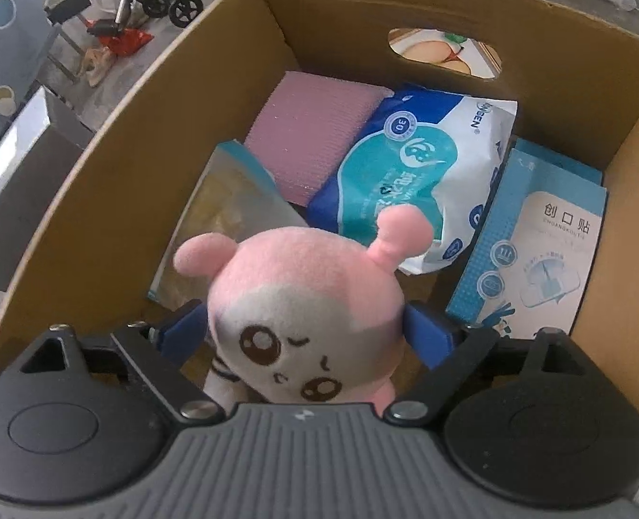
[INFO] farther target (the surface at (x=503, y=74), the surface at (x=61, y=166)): the surface at (x=61, y=166)
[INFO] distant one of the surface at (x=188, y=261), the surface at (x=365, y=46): the surface at (x=365, y=46)
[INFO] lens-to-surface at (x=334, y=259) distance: 5.0 inches
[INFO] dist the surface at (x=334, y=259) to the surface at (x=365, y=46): 6.7 inches
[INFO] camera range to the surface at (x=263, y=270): 4.9 inches
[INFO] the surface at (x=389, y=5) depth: 6.7 inches
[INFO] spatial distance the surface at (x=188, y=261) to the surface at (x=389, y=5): 7.1 inches
